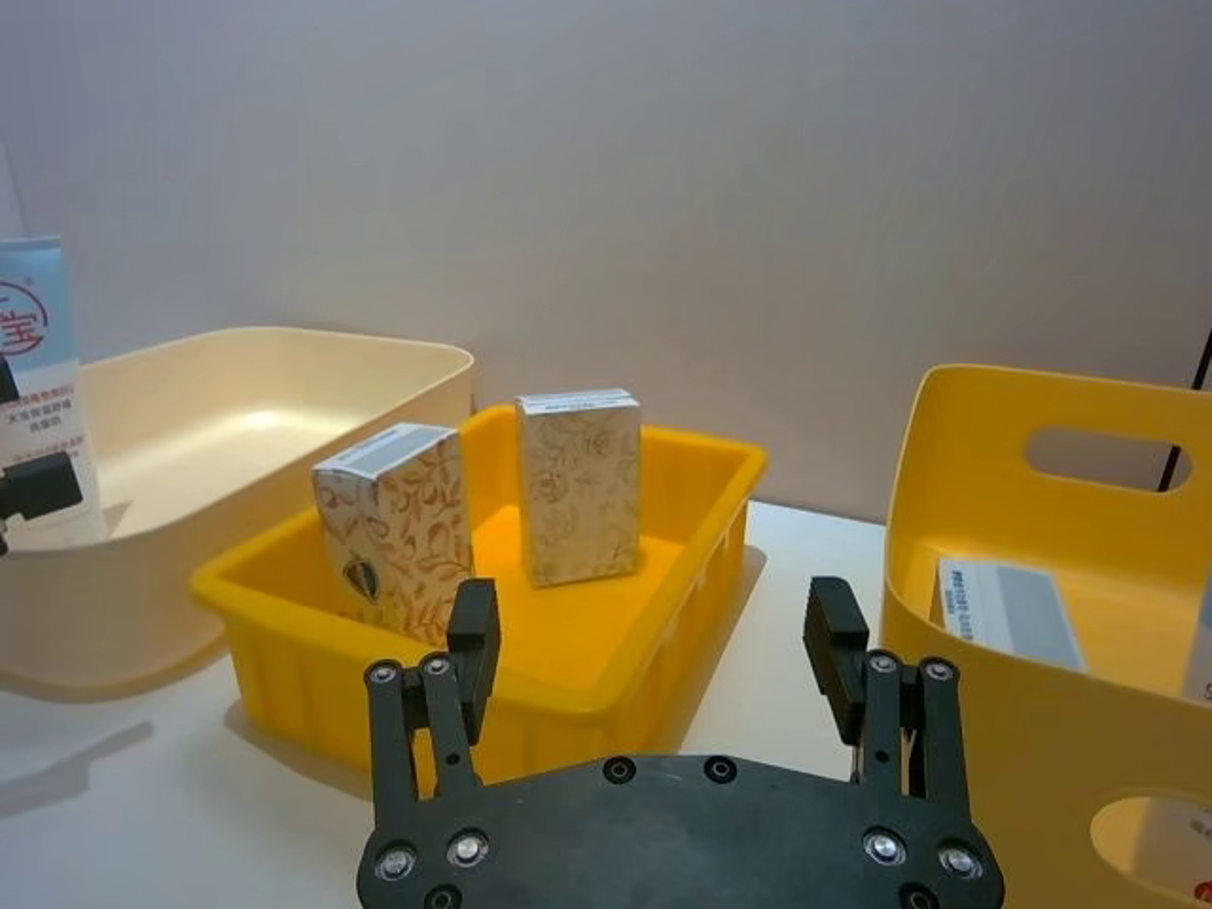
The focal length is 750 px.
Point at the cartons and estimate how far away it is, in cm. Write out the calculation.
Location: (394, 529)
Edge pixels: (326, 542), (468, 528)
Apparent size = sqrt((468 - 326)^2 + (542 - 528)^2) = 143 px
Actual size: about 6.5 cm
Depth = focal length * actual size / apparent size = 750 * 6.5 / 143 = 34.1 cm
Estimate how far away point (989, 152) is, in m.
0.403
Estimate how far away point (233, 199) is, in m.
0.620
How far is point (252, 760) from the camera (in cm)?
29.5
